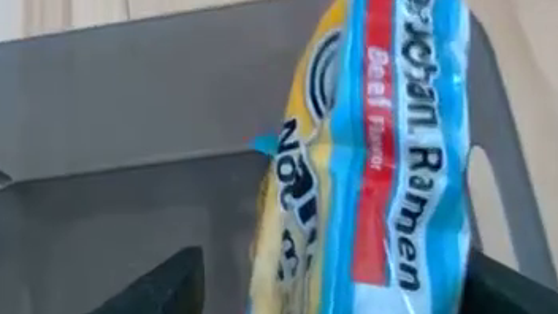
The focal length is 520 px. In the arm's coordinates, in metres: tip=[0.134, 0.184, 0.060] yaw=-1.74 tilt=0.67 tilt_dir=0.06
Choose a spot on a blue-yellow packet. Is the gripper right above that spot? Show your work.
Blue-yellow packet: at (371, 167)
Spot straight below the gripper: (315, 270)
Gap right in the image ≈ 0.012 m
Gap up in the image ≈ 0.012 m
Image right, in the arm's axes = (cos(yaw), sin(yaw)) = (cos(-1.74), sin(-1.74)) = (-0.168, -0.986)
Image up, in the arm's axes = (-sin(yaw), cos(yaw)) = (0.986, -0.168)
Move = gap right × image right + gap up × image up = 0.012 × (-0.168, -0.986) + 0.012 × (0.986, -0.168) = (0.010, -0.014) m
Goal = tip + move = (0.134, 0.184) + (0.010, -0.014) = (0.144, 0.170) m
Length of the move = √(0.010² + (-0.014)²) = 0.017 m
Lined up (within 0.02 m)? 0.017 < 0.02, so yes
